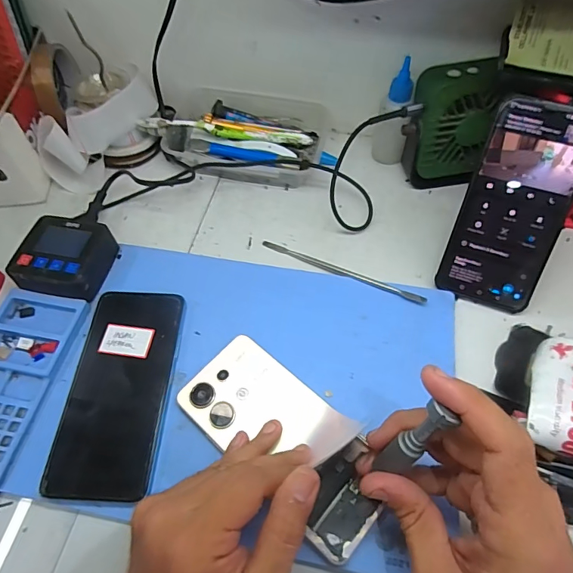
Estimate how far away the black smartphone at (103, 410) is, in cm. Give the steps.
Opposite edges: (137, 292), (91, 501)
Real span across the view: about 16.5 cm
Span in the image = sqrt((137 - 91)^2 + (501 - 292)^2) = 214 px
Focal length: about 430 px
Depth = focal length * real span / span in the image = 430 * 16.5 / 214 = 33.2 cm
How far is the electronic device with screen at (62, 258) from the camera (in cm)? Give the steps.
Opposite edges: (17, 248), (112, 265)
Real span across the view: about 8.8 cm
Span in the image = sqrt((112 - 17)^2 + (265 - 248)^2) = 97 px
Depth = focal length * real span / span in the image = 430 * 8.8 / 97 = 39.0 cm
